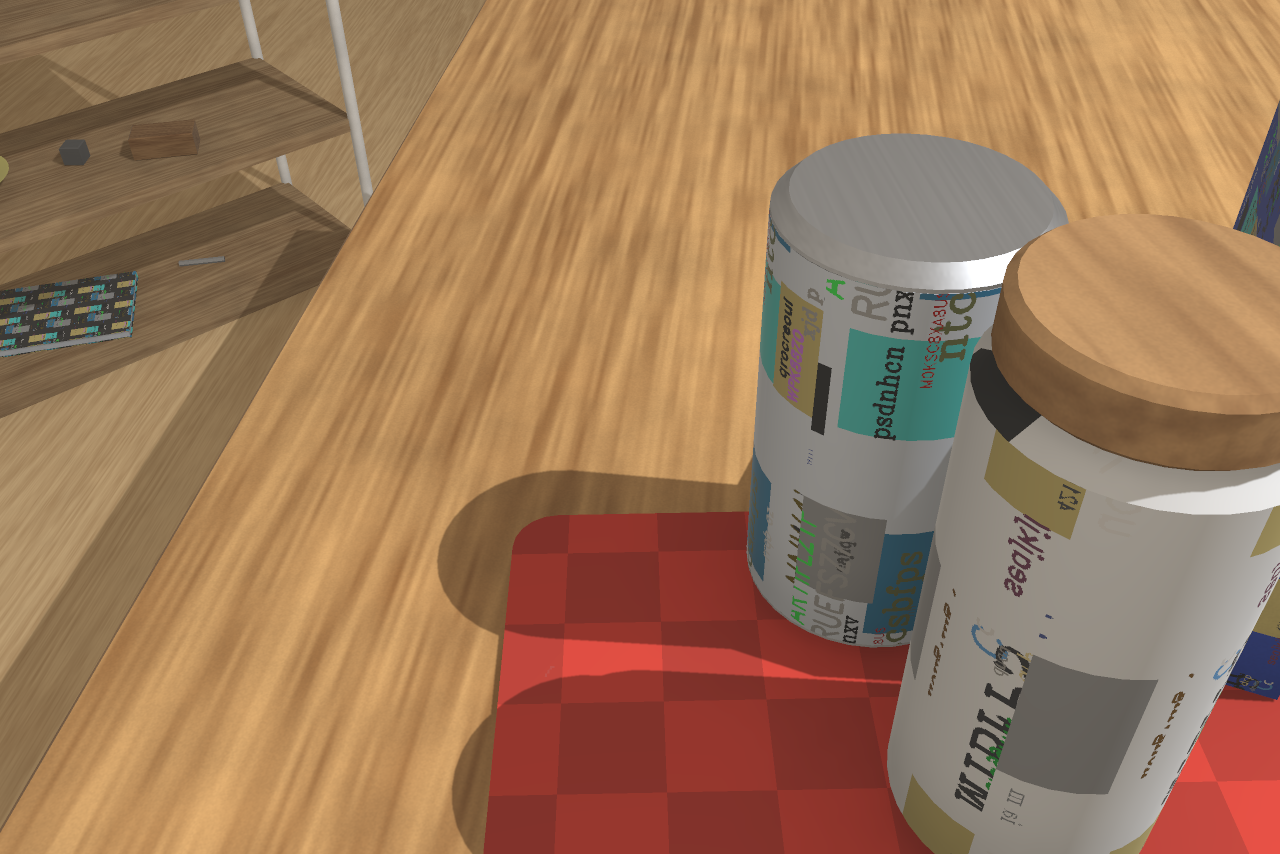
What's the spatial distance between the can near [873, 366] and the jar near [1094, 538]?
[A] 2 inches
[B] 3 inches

[B]

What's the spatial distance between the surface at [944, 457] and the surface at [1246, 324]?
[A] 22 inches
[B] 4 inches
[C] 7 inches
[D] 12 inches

[B]

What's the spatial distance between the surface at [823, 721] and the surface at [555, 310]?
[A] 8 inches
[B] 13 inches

[A]

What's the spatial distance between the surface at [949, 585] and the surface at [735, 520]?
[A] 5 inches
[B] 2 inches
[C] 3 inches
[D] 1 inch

[A]

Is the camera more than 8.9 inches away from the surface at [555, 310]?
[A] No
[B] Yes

[B]

